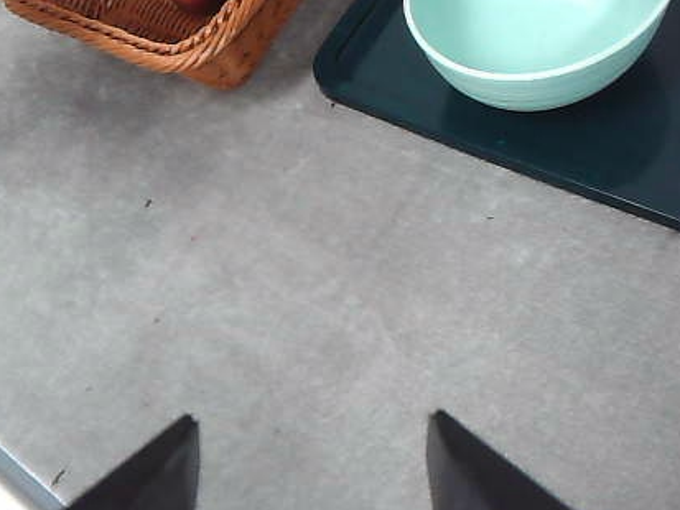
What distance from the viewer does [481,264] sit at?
1.154ft

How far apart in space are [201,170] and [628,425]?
260mm

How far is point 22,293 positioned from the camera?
16.83 inches

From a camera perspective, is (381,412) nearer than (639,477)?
No

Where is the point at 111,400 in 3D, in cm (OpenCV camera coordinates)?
(-11.8, 7.5, 37.7)

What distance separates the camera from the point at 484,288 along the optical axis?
34.6 cm

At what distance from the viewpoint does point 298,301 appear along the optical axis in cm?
37.0

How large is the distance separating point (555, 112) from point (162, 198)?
0.220 meters

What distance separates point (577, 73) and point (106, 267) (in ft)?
0.872

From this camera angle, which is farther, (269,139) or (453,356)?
(269,139)

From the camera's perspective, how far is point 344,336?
13.95 inches

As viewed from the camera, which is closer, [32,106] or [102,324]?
[102,324]

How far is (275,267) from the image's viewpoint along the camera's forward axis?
383 mm

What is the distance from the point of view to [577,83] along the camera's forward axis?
0.327m

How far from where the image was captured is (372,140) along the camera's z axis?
40.3cm

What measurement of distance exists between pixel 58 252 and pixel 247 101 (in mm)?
144

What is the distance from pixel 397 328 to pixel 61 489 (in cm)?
18.5

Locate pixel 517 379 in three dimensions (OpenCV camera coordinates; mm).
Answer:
(76, 54, 323)

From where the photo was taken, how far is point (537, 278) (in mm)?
341

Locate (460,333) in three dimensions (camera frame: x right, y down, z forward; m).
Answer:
(0.055, 0.036, 0.339)

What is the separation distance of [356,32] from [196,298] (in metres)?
0.183

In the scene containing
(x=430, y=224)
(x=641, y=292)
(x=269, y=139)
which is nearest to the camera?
(x=641, y=292)

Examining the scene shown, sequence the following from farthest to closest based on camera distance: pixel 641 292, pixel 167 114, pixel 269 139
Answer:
pixel 167 114 > pixel 269 139 > pixel 641 292
